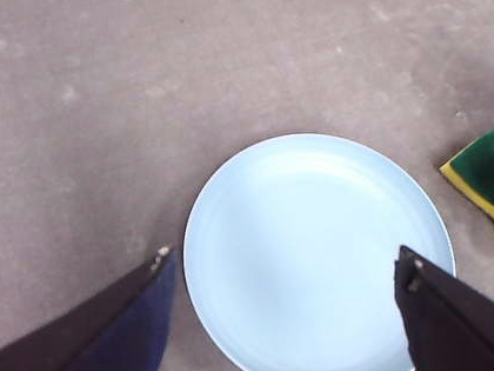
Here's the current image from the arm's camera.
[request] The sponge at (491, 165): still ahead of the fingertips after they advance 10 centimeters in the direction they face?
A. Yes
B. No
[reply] A
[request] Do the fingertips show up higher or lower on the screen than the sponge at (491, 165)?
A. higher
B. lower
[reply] B
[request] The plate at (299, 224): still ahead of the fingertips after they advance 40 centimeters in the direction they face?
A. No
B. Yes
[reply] A
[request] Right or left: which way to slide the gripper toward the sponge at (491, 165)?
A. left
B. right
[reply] B
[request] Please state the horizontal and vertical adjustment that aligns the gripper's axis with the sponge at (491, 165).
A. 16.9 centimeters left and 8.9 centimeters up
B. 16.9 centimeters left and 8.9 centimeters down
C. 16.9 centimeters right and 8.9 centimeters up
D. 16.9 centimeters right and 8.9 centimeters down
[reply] D
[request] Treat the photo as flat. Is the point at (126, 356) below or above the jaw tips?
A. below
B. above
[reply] A
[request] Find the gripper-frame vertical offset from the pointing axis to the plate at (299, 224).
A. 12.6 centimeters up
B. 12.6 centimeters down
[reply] B
